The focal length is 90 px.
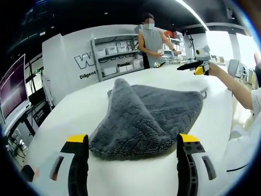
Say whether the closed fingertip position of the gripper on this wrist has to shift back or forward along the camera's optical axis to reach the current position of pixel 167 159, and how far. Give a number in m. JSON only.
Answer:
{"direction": "back", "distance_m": 0.030}

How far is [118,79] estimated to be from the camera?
0.406 meters

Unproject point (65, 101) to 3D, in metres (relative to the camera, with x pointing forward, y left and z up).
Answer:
(0.599, 0.586, -0.027)

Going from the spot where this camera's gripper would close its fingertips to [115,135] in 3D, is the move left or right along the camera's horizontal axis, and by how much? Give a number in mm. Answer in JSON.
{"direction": "left", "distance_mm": 29}

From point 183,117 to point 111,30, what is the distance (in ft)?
11.019

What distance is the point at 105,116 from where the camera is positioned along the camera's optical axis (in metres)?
0.227

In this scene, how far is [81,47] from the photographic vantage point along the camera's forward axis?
2.007m

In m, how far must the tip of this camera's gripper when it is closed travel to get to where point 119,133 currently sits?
0.030

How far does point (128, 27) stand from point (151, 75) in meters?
3.159

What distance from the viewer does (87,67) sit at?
2.305 metres

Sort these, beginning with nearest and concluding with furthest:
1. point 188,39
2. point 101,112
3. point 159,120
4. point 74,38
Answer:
point 159,120 < point 101,112 < point 188,39 < point 74,38

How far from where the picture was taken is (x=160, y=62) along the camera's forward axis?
1.423 meters

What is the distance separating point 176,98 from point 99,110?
0.260 meters

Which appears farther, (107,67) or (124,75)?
(107,67)

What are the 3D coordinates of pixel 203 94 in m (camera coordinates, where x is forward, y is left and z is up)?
(0.229, -0.250, 0.011)

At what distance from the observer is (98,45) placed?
2239mm

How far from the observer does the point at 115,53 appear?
212.0 cm

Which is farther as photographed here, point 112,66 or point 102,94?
point 112,66

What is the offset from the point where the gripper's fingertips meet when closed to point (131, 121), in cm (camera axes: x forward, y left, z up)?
(2.6, -0.1, 0.9)

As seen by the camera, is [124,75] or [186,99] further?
[124,75]

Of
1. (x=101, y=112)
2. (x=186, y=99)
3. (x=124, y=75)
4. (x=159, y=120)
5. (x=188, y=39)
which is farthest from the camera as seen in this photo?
(x=188, y=39)

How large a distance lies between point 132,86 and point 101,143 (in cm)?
34.5

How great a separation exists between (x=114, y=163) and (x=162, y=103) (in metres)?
0.179

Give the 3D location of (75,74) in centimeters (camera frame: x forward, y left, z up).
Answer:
(213.5, 170.6, 71.8)

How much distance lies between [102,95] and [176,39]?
455.0 cm

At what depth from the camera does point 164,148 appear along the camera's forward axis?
0.335 feet

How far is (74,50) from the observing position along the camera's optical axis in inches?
75.79
